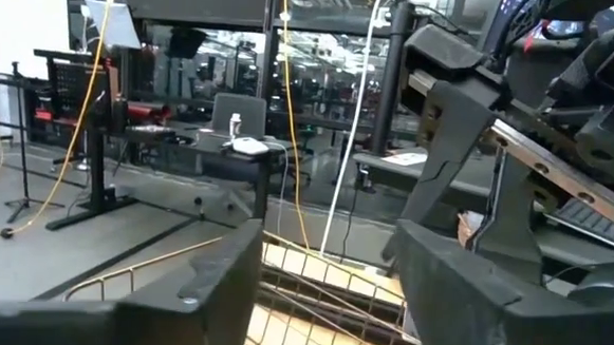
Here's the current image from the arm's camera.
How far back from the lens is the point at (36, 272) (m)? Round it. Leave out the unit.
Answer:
1.8
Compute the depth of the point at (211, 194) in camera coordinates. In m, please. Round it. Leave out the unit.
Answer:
3.1
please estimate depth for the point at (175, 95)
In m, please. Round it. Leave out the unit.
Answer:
3.6
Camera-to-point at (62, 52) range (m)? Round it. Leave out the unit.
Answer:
1.9
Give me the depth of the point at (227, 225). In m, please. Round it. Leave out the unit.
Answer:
2.6
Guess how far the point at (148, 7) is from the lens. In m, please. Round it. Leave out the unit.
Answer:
3.3
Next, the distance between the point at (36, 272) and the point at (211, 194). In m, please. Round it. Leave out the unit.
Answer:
1.5
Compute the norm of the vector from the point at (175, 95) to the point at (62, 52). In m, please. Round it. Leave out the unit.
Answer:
1.6
